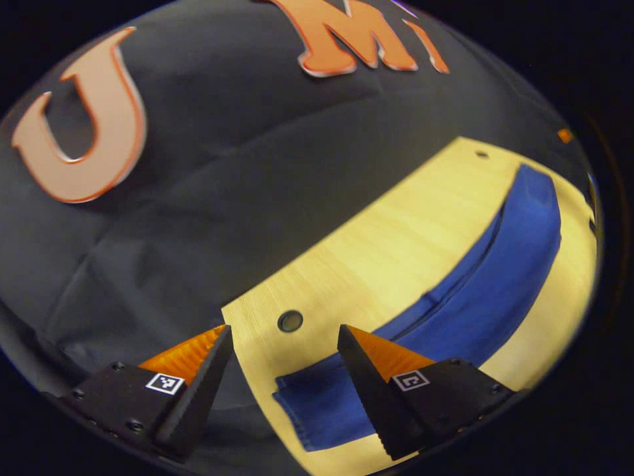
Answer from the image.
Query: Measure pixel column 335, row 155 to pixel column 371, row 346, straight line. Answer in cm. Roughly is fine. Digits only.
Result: 44
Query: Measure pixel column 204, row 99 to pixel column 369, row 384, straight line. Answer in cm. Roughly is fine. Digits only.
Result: 43
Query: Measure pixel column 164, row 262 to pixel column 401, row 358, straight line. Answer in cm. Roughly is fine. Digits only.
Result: 47
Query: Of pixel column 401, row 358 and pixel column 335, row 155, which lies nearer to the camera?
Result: pixel column 401, row 358
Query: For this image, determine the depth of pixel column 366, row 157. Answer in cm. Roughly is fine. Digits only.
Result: 50
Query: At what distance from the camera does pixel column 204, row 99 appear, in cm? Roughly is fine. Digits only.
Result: 24
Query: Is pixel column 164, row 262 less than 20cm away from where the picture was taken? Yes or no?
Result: No
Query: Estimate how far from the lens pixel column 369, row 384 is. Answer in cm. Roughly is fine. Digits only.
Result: 8
